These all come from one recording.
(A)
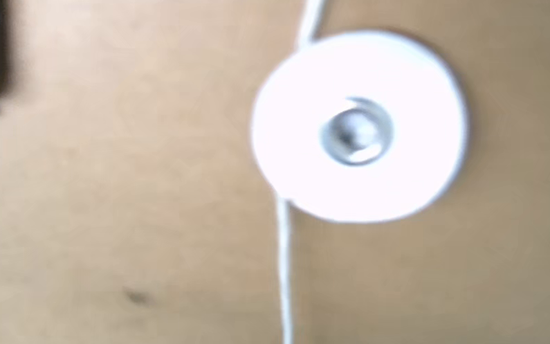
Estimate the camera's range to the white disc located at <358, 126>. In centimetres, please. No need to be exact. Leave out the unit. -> 5
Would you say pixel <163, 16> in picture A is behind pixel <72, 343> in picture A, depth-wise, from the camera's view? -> No
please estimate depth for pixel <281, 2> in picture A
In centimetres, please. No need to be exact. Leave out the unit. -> 5
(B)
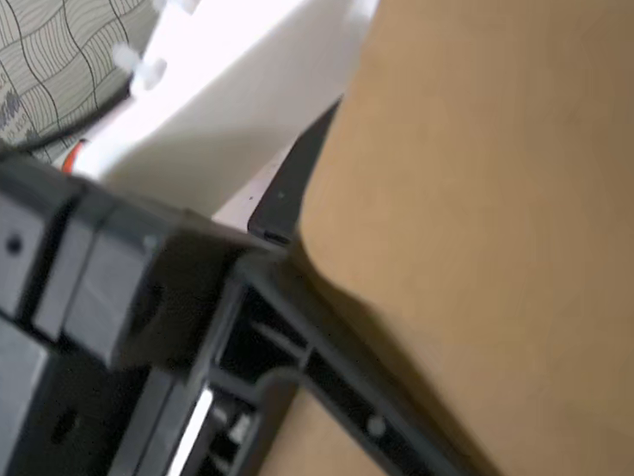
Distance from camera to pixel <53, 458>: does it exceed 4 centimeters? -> Yes
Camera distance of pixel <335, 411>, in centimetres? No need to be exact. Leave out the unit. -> 10
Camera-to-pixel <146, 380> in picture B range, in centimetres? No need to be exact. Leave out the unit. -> 10
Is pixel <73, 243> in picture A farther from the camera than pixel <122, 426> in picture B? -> No
